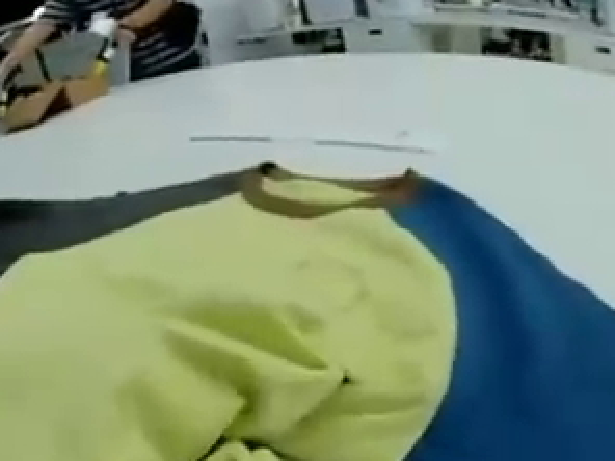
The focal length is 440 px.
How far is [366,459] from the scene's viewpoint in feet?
0.41

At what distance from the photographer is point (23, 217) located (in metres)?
0.36

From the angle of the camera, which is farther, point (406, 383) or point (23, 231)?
point (23, 231)

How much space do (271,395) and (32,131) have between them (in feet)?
3.74

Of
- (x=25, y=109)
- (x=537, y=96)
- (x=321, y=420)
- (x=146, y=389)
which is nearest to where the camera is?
(x=146, y=389)

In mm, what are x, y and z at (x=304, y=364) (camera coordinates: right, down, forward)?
(0, 43, 139)

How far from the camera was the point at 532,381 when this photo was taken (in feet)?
0.47

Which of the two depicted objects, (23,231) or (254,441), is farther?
(23,231)

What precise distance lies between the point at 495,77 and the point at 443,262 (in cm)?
52.4

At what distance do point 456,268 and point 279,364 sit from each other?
0.11 metres

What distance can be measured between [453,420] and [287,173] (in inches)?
9.77

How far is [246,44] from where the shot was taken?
9.210ft

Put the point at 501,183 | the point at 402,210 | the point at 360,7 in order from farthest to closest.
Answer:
the point at 360,7 > the point at 501,183 > the point at 402,210

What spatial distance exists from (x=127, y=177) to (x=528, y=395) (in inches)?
16.06

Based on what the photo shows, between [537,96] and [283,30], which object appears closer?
[537,96]

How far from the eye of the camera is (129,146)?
0.54m

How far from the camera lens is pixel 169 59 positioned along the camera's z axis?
1.49 metres

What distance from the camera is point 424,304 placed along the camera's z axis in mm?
176

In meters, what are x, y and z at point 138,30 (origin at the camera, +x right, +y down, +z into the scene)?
(-0.530, -0.706, 1.317)

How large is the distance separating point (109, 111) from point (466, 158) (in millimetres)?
798

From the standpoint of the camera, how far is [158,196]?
351mm

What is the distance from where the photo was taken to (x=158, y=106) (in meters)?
0.75

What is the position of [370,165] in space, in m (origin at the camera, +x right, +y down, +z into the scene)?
(0.052, -0.053, 0.352)
